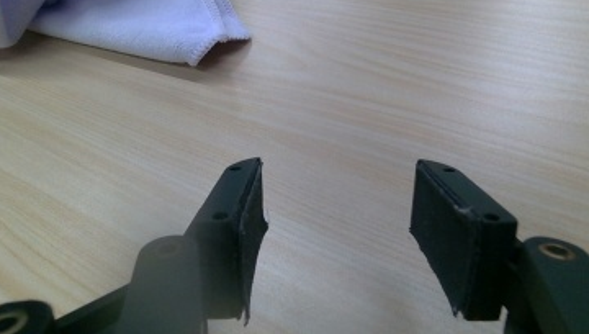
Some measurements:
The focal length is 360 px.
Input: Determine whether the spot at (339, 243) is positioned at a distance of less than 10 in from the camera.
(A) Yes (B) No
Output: A
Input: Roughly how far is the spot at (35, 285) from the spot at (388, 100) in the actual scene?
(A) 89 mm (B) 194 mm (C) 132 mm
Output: B
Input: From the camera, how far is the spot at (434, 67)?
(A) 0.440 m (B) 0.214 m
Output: B
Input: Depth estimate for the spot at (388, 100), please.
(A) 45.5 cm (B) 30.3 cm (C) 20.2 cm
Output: C
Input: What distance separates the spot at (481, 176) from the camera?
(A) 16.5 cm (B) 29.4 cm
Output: A
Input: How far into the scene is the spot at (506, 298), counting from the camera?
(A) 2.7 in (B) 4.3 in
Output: A
